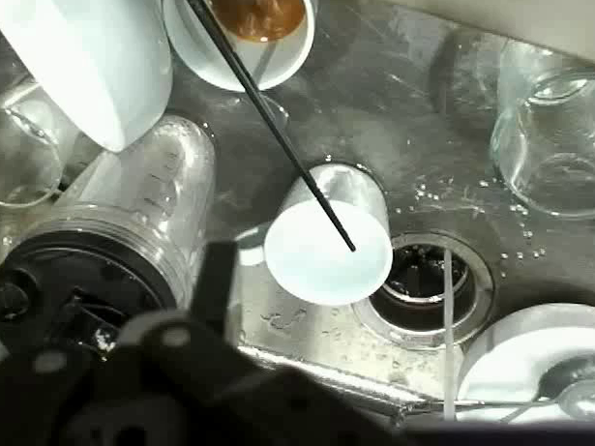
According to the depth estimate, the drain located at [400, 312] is 609 mm from the camera.
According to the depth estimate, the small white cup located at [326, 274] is 498 mm from the camera.
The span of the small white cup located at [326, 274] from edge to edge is 85 mm.
